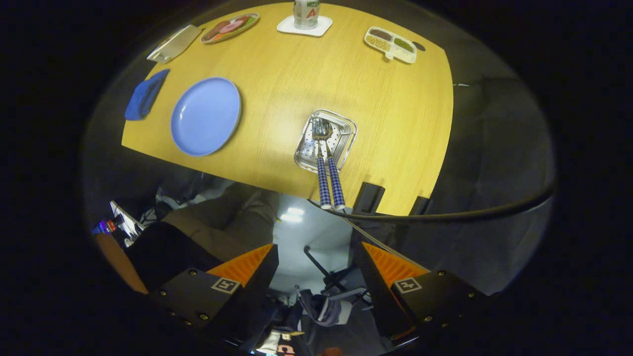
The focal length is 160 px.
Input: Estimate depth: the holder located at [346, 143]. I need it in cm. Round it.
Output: 32 cm
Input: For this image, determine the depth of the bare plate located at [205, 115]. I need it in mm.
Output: 274 mm
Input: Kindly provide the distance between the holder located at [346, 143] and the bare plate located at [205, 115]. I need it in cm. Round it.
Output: 34 cm
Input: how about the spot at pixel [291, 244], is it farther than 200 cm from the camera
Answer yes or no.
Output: no
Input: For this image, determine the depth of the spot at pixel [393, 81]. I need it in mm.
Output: 280 mm
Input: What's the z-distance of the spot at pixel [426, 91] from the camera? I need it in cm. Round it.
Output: 29 cm
